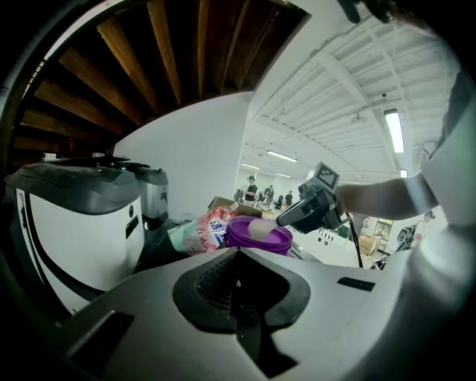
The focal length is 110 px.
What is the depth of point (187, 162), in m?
1.326
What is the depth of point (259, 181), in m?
5.326
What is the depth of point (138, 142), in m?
1.087
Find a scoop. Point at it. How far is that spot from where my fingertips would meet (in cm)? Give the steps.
Where the fingertips would meet: pixel (244, 243), depth ≈ 11.0 cm
Scoop: pixel (257, 229), depth ≈ 24.5 cm
Forward = object depth - fingertip depth = 24.5 - 11.0 = 13.5 cm
Right of the fingertips ≈ 3.9 cm
Down from the fingertips ≈ 3.3 cm
Distance = sqrt(forward^2 + right^2 + down^2) = sqrt(13.5^2 + 3.9^2 + 3.3^2) = 14.4 cm
